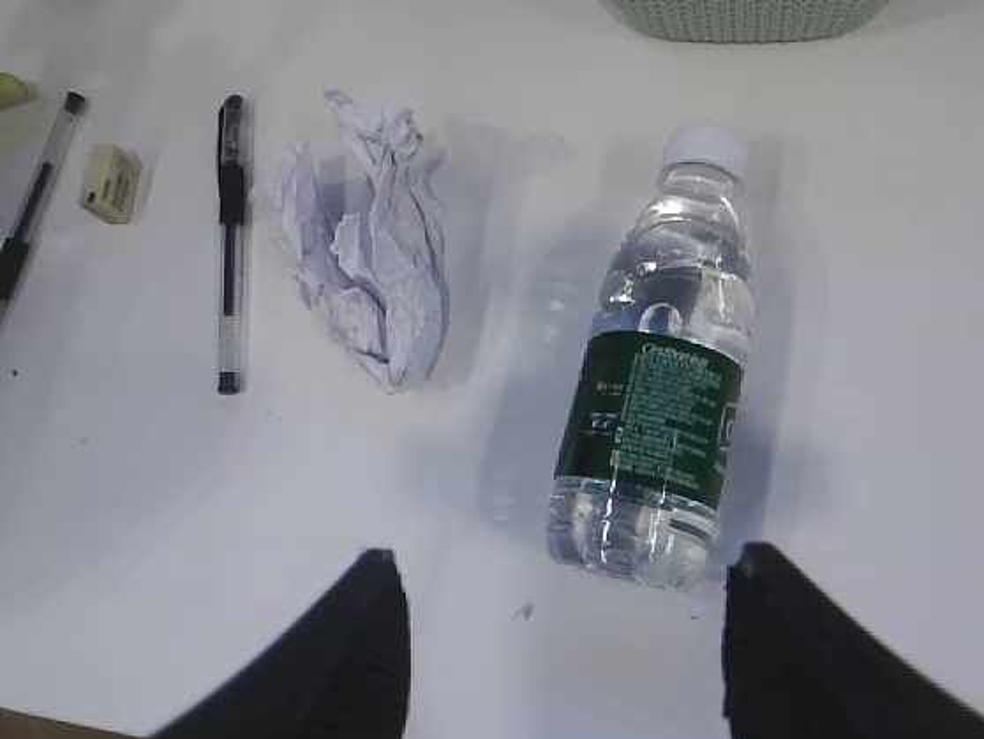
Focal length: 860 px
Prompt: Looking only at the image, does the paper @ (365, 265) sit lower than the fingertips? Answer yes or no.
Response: No

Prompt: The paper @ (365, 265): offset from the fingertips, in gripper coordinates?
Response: Left by 7.4 cm; down by 2.6 cm; forward by 24.4 cm

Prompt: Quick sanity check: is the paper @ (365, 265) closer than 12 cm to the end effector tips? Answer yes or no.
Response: No

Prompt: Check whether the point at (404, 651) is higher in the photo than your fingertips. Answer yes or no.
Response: No

